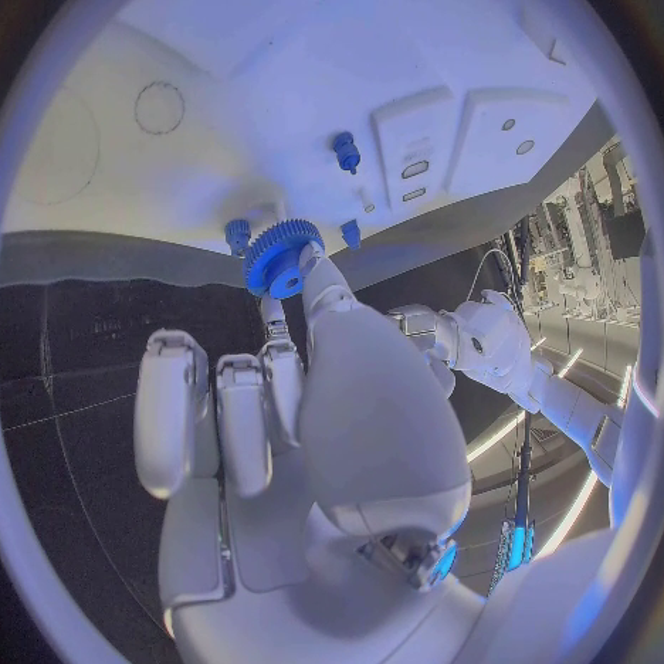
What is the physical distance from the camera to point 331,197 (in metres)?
0.158

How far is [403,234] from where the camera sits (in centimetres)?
29.0

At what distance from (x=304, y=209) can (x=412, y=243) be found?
0.262 m

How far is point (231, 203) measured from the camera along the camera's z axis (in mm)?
120

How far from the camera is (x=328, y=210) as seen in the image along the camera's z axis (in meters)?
0.176

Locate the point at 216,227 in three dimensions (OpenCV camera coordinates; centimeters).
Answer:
(-9.8, -7.2, 13.6)

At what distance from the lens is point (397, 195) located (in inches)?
6.41

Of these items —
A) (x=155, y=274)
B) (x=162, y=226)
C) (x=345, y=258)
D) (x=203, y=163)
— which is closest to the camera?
(x=203, y=163)

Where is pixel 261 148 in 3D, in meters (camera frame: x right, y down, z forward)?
(-0.040, -0.087, 0.088)

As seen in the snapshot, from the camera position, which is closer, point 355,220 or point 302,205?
point 302,205

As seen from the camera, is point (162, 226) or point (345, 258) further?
point (345, 258)

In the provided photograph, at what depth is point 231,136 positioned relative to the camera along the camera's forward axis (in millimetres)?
73

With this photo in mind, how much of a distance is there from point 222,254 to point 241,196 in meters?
0.082

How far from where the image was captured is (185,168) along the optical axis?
0.074m

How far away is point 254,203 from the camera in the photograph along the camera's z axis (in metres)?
0.131

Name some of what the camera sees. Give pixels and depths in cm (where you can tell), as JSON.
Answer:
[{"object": "small blue peg", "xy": [345, 152], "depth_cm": 9.9}, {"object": "gear", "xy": [284, 257]}]

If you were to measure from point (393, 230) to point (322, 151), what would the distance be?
0.191m

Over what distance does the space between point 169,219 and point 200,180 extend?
4.0 centimetres
